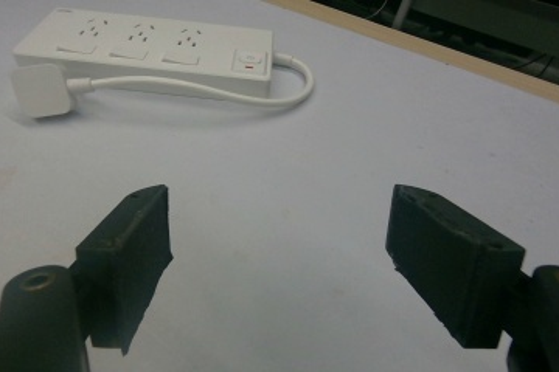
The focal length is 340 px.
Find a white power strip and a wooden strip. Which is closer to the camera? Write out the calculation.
White power strip: pixel (145, 53), depth ≈ 28.5 cm
Wooden strip: pixel (519, 81), depth ≈ 35.5 cm
Compare the depths: 28.5 < 35.5
Answer: white power strip
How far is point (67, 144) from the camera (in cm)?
24.5
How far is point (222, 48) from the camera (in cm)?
30.1
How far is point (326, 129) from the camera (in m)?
0.277
